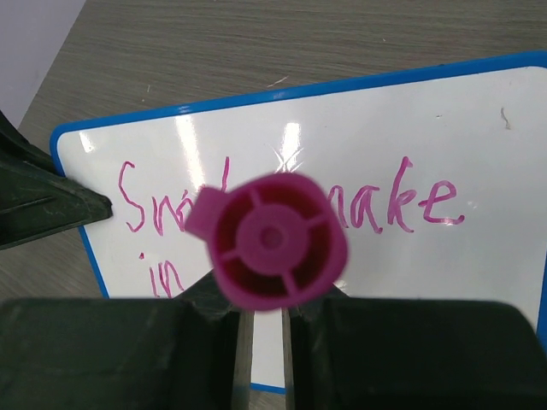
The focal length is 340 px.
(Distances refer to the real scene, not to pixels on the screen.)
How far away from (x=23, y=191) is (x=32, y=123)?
38.5 centimetres

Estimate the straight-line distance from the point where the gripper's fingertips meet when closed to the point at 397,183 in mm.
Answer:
72

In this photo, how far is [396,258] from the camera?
0.180 m

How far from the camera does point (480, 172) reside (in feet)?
0.501

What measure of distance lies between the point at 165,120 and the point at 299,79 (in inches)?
7.66

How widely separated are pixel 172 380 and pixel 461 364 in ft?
0.095

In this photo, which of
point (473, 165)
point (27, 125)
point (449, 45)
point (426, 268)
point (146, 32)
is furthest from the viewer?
point (27, 125)

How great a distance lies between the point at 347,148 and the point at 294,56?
23.0 centimetres

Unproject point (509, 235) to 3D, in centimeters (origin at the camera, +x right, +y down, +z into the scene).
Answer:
(11.2, 1.5, 15.8)

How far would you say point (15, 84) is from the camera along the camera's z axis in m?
0.554

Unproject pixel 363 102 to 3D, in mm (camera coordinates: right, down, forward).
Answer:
(42, -48, 158)

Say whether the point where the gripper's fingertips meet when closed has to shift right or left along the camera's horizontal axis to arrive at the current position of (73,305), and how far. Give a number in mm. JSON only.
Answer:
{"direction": "left", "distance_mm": 18}

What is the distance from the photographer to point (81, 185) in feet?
0.770

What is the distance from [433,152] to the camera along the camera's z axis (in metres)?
0.156

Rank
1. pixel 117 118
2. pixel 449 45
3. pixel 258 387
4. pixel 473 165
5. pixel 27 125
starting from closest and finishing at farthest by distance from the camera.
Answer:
1. pixel 473 165
2. pixel 117 118
3. pixel 258 387
4. pixel 449 45
5. pixel 27 125

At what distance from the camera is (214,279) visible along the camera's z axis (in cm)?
9.2

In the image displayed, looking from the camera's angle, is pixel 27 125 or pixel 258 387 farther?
pixel 27 125

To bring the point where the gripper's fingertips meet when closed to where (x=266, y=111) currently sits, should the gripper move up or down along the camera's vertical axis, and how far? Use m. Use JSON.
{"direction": "up", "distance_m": 0.066}

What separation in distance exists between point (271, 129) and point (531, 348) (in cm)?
15.7

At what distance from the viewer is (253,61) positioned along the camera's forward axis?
378mm

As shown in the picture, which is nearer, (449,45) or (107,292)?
(107,292)

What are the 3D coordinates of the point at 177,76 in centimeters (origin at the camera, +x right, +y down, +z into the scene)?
(-12.3, -16.2, 42.0)

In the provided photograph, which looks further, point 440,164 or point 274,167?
point 274,167

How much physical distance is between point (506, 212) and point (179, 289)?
8.06 inches

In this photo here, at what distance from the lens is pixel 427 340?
0.032 m

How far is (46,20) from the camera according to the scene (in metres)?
0.561

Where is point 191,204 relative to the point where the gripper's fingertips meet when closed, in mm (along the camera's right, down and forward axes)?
(-50, -18, 61)
